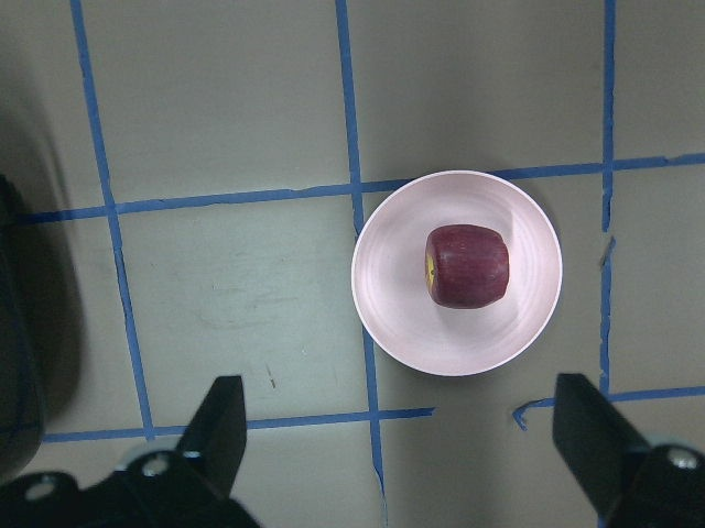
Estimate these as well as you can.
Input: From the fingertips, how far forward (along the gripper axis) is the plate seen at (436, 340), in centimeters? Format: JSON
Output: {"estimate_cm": 34.2}
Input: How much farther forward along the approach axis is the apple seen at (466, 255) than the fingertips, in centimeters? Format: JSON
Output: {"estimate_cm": 27.3}
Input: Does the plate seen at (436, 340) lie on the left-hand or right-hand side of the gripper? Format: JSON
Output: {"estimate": "right"}
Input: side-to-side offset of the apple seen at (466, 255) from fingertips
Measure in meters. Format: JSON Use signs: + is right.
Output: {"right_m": 0.069}
